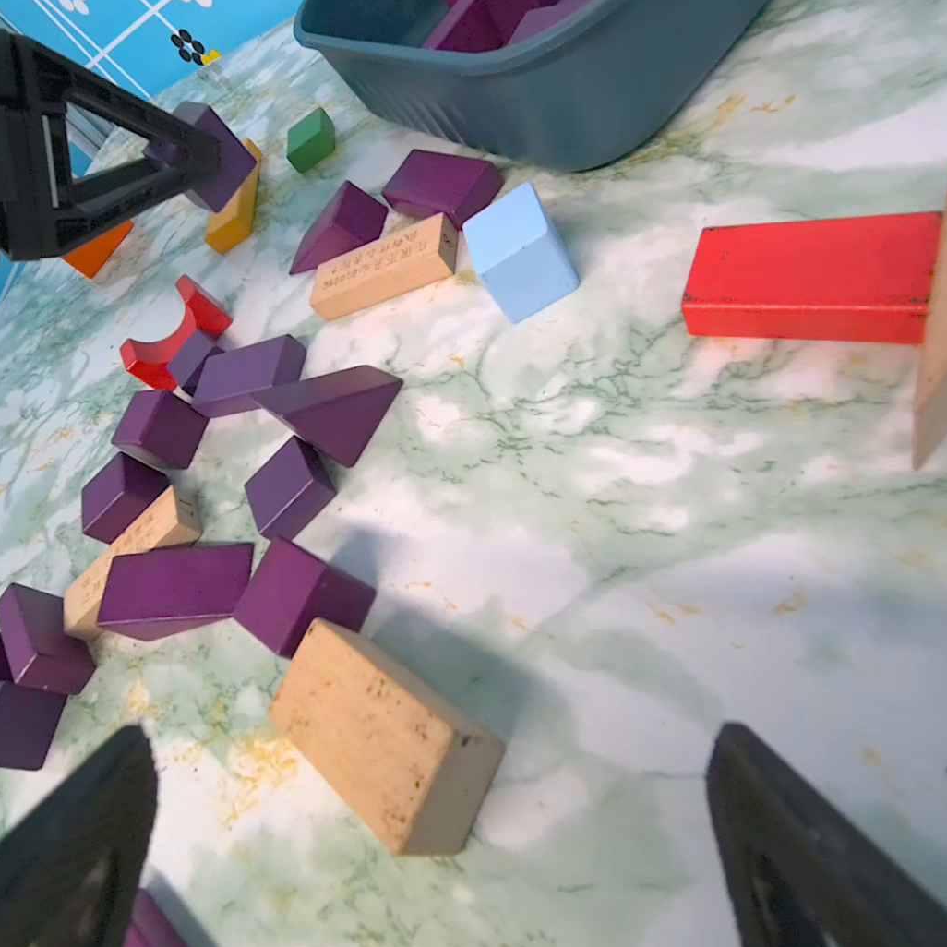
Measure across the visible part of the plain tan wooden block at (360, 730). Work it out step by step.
Physical size ≈ 6.1 cm
Edges: (286, 675), (474, 816)
Apparent size = √((474 − 286)² + (816 − 675)²) = 235 px
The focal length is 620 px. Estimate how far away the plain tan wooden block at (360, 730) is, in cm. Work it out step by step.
Depth = focal length × physical size ÷ apparent size = 620 × 6.1 ÷ 235 = 16.1 cm
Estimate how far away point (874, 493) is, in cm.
15.1
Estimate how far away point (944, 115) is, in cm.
18.8
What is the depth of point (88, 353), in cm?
44.1
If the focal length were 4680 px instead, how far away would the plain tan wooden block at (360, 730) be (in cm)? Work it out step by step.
Depth = focal length × physical size ÷ apparent size = 4680 × 6.1 ÷ 235 = 121.5 cm
